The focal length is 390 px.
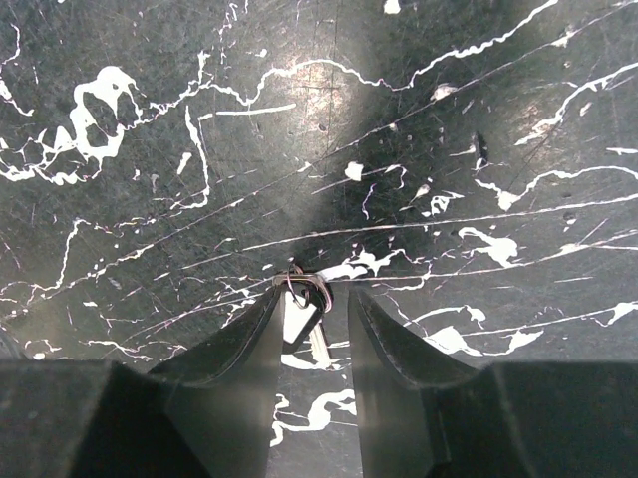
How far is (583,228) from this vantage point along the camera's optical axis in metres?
0.12

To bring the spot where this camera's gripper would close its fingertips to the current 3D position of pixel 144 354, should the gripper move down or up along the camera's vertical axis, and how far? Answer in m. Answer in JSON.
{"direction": "down", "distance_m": 0.043}

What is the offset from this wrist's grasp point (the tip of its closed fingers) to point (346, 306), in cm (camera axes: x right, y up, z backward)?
(1.3, -0.7, -1.4)

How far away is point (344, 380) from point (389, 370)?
12.5cm

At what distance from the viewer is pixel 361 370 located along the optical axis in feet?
0.34

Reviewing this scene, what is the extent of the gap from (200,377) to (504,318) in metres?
0.12

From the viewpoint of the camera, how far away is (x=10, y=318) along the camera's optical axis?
0.24m

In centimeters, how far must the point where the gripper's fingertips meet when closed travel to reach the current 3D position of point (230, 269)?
4.3

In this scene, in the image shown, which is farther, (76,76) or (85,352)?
(85,352)

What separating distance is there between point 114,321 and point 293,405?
0.11 m

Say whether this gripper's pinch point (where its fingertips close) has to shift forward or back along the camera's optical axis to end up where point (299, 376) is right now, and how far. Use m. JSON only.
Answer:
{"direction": "forward", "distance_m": 0.046}

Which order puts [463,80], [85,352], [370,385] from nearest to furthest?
[370,385], [463,80], [85,352]

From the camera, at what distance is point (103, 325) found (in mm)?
216

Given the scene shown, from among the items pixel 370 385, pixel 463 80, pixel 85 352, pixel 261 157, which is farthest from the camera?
pixel 85 352

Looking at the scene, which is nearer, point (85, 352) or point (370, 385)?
point (370, 385)

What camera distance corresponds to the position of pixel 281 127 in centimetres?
13.0

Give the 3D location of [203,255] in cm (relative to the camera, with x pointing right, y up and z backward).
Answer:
(-5.0, -0.5, -16.9)

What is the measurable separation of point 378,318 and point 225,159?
3.12 inches

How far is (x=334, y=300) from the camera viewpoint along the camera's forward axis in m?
0.16

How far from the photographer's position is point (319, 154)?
0.431 ft

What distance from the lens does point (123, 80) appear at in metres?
0.14

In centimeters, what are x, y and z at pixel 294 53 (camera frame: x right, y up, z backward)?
(-0.7, 5.7, -11.7)

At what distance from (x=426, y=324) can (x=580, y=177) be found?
0.248 ft

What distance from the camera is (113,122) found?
0.15 meters

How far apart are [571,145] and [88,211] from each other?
0.19 meters

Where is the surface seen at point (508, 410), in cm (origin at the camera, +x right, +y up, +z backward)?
(1.5, -1.4, -3.1)

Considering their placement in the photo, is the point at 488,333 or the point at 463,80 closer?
the point at 463,80
